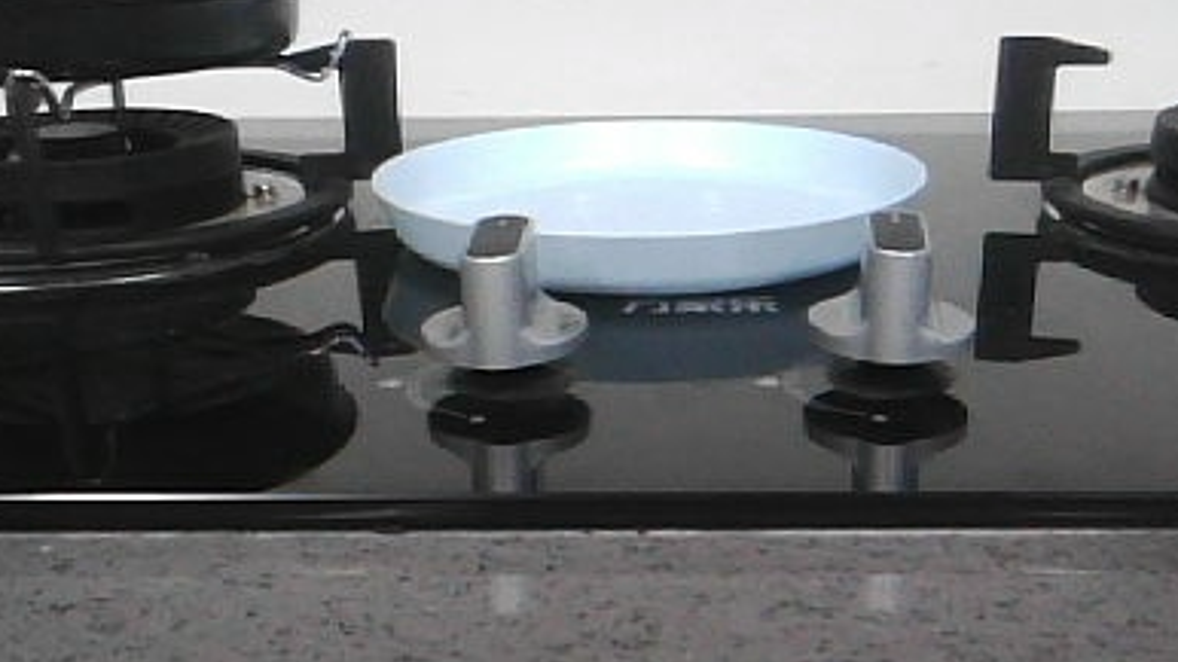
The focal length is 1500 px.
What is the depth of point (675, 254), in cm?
42.4
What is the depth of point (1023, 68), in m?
0.522
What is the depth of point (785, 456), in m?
0.858
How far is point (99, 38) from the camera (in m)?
0.451
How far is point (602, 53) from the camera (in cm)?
77.7
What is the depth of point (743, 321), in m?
0.438
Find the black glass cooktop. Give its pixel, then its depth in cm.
(679, 413), 85.2 cm
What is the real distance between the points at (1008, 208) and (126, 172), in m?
0.478
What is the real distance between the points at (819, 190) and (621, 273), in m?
0.155
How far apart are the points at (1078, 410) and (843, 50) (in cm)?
23.6
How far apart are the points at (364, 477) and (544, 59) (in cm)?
25.7
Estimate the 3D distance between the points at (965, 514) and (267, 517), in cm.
14.5
